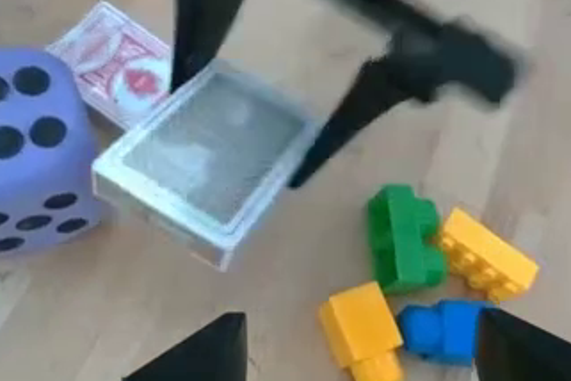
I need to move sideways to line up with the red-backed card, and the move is 0.129 m left.
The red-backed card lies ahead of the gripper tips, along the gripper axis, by 0.277 m.
